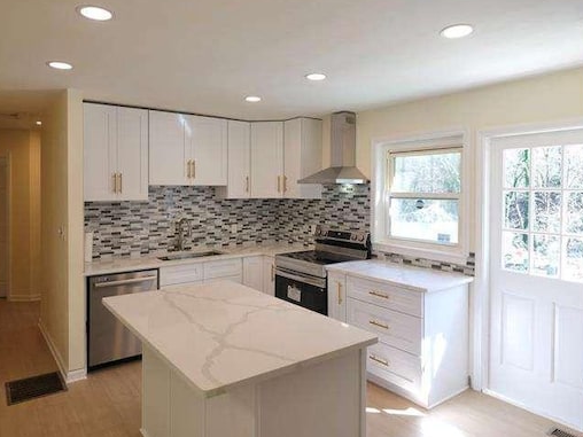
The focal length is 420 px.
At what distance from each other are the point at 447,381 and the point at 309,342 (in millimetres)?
1886

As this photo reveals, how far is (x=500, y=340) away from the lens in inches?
125

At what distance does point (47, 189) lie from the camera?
4.05 meters

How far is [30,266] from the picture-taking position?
5672mm

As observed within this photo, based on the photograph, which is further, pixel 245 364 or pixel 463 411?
pixel 463 411

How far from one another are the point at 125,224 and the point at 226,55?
247 centimetres

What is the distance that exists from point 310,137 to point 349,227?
1.05 m

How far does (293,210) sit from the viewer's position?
5.07 m

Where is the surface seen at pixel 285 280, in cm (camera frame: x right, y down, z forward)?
(-6, 61, 412)

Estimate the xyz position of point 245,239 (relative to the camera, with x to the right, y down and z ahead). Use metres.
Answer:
(-0.57, 0.25, 5.10)

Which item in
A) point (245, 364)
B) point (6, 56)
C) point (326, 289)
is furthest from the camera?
point (326, 289)

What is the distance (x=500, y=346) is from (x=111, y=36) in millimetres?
3294

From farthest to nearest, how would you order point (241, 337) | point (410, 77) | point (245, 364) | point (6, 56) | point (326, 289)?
point (326, 289) → point (410, 77) → point (6, 56) → point (241, 337) → point (245, 364)

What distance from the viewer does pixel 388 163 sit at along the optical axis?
3972 mm

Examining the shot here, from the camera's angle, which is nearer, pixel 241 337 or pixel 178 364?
pixel 178 364

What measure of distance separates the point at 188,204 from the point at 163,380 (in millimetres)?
2565

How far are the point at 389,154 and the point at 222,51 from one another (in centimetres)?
216

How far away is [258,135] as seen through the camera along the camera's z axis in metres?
4.55

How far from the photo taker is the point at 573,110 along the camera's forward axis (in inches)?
103

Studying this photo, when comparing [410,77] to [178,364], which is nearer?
[178,364]

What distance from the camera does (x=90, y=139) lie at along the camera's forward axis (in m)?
3.48

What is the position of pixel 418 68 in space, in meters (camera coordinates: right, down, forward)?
(0.79, -0.94, 2.59)

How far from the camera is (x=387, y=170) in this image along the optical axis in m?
3.99
